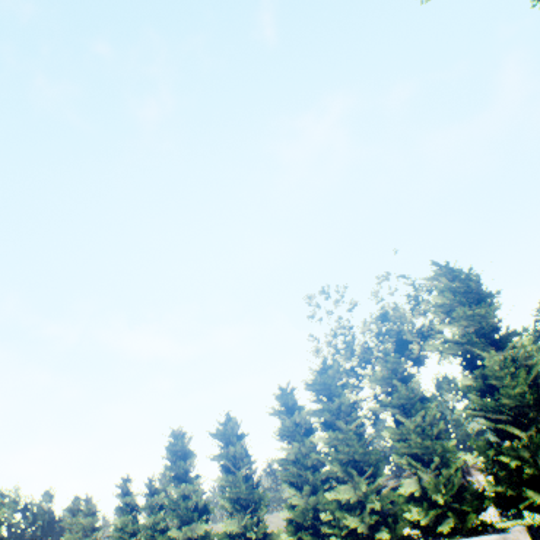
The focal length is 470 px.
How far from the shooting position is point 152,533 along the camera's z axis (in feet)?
154

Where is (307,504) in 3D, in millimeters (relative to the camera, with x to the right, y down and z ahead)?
(2233, 15915, 32523)

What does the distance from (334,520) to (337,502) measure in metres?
1.27

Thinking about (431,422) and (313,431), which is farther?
(313,431)

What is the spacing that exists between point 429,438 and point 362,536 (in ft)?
23.3

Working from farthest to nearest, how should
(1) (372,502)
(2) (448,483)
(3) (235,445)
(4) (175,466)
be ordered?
(4) (175,466)
(3) (235,445)
(1) (372,502)
(2) (448,483)

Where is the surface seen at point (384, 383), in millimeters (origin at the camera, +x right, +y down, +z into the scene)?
(6433, 6642, 28592)

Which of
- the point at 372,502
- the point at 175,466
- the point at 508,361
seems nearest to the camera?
the point at 508,361

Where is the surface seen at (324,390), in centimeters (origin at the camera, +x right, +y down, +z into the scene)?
(333, 798, 3175)

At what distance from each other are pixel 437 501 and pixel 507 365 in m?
8.07

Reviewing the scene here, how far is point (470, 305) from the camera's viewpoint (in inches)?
1027

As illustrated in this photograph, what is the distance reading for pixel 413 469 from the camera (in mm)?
26602

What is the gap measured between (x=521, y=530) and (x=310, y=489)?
49.9 feet

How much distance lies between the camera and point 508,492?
2197 centimetres

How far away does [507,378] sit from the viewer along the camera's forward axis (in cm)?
2307

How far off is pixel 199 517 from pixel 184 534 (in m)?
1.98

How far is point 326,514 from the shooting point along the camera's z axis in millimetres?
29174

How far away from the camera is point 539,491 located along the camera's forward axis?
21906 millimetres

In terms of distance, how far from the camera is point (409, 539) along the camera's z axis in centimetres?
2894

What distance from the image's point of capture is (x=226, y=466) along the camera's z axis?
37950 millimetres

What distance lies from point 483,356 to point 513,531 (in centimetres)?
794

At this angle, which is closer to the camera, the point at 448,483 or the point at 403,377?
the point at 448,483

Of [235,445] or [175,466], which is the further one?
[175,466]
